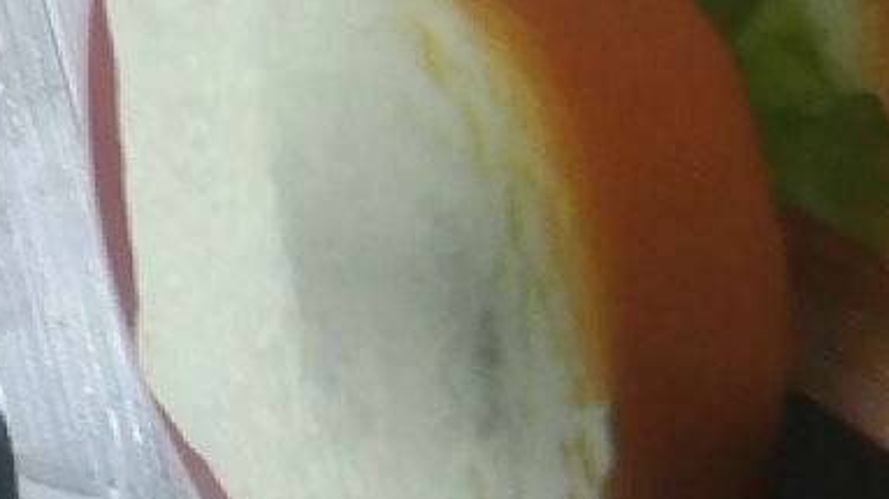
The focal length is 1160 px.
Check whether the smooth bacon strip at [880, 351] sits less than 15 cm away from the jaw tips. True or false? True
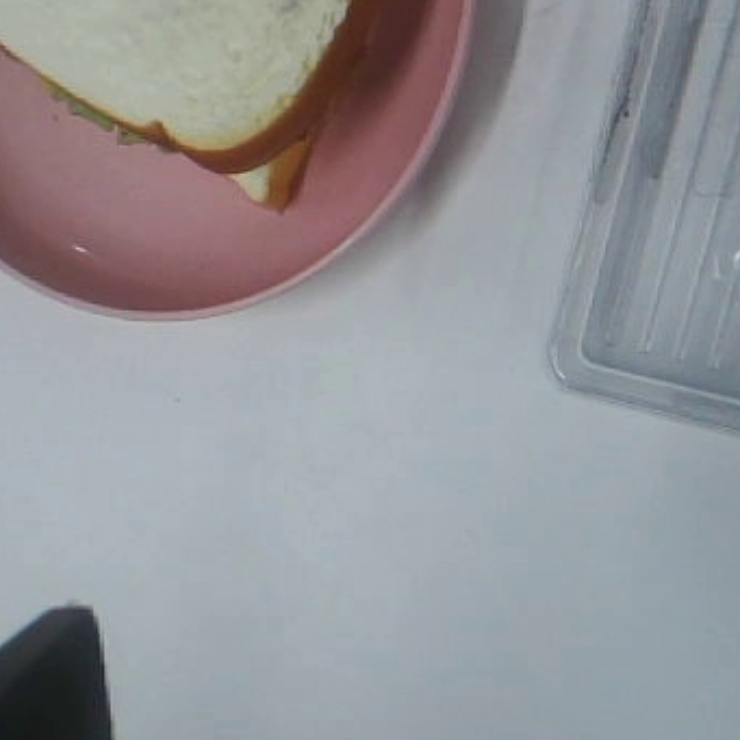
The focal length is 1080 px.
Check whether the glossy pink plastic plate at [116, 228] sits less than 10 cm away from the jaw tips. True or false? False
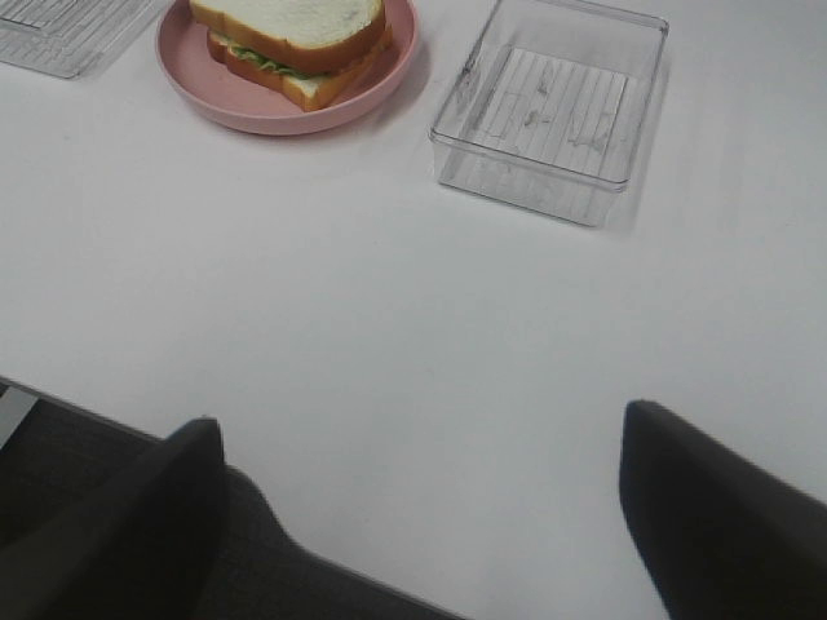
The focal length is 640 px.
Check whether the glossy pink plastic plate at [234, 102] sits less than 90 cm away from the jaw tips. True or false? True
